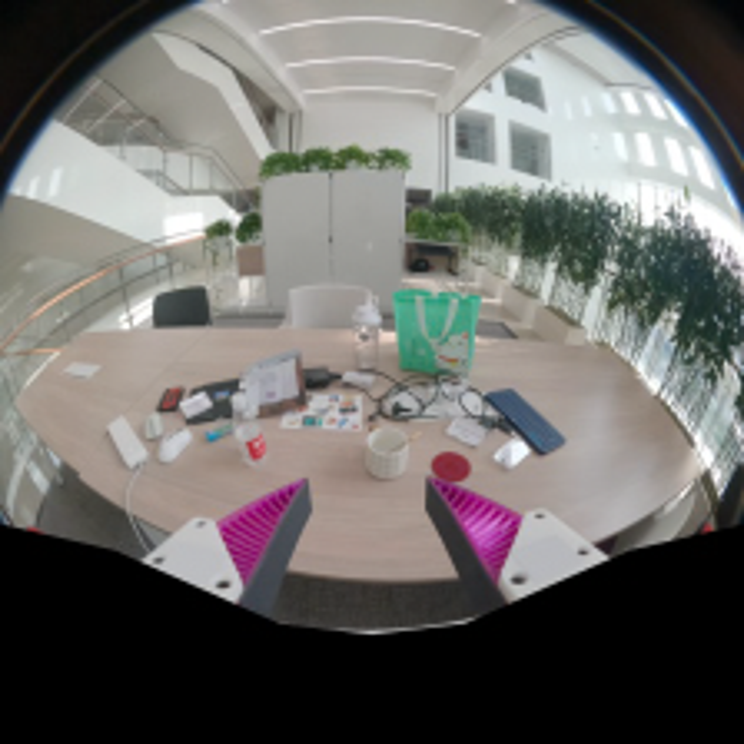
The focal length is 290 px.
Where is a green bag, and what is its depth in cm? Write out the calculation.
Position in the image: (436, 327)
Edge pixels: (397, 329), (473, 336)
Size in the image = √((473 - 397)² + (336 - 329)²) = 76 px
Physical size ≈ 23.8 cm
Distance = focal length × physical size / size in the image = 290 × 23.8 / 76 = 90.8 cm
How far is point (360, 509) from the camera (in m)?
0.512
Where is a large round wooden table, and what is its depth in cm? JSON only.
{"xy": [350, 516], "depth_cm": 49.8}
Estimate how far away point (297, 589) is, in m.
0.880
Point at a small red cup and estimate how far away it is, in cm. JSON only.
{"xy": [453, 473], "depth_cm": 58.9}
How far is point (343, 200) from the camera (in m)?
2.659
